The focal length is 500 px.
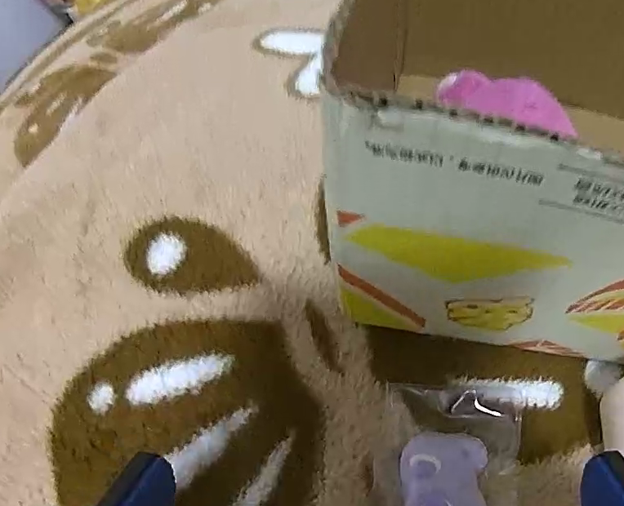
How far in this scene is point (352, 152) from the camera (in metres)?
0.099

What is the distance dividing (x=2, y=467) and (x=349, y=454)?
0.148 m

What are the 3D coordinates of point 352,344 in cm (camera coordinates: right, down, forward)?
(1.5, 3.3, 18.1)

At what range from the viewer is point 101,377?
18.4 centimetres

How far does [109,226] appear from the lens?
0.217 m

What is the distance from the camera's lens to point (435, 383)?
0.173 m

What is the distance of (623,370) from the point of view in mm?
164

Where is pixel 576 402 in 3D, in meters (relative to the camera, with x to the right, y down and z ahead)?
(0.097, 0.054, 0.161)

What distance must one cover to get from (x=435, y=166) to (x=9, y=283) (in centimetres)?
20.8

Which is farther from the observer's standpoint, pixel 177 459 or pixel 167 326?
pixel 167 326

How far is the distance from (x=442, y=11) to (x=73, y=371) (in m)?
0.222

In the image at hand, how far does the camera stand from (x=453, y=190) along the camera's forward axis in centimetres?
10.2

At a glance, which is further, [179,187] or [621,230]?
[179,187]

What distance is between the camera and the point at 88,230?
21.8 centimetres

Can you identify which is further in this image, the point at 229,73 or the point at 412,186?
the point at 229,73

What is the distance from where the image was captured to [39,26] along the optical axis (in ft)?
3.133

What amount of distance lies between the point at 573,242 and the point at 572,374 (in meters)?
0.086

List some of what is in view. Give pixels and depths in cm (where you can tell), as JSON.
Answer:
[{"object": "clear bag", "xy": [443, 492]}, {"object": "open cardboard box", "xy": [550, 206], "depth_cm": 9.8}, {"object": "pink plush", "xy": [505, 96], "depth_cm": 17.4}]
